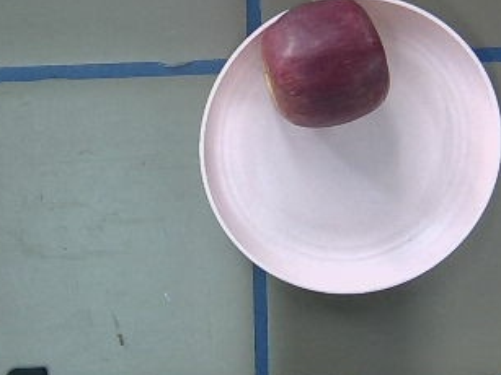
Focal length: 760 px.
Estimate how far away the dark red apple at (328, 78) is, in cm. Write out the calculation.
True size ≈ 7.3 cm
Edges: (309, 2), (339, 122)
Apparent size = sqrt((339 - 309)^2 + (122 - 2)^2) = 124 px
Depth = focal length * true size / apparent size = 760 * 7.3 / 124 = 44.7 cm
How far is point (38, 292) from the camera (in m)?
0.548
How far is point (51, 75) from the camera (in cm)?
51.6
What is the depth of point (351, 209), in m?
0.530
